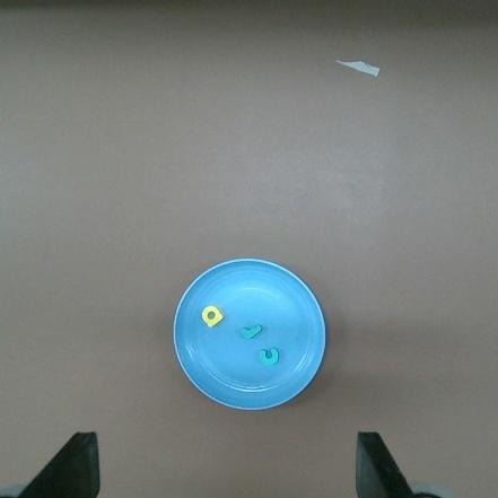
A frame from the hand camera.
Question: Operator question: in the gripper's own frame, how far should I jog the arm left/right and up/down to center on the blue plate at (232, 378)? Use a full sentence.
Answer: In the gripper frame, pointing the fingers straight at the blue plate at (232, 378) calls for a shift of 2.3 centimeters to the left and 11.4 centimeters down.

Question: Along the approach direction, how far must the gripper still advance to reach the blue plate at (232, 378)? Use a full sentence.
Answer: Along where the gripper points, the separation between its tips and the blue plate at (232, 378) is 42.0 centimeters.

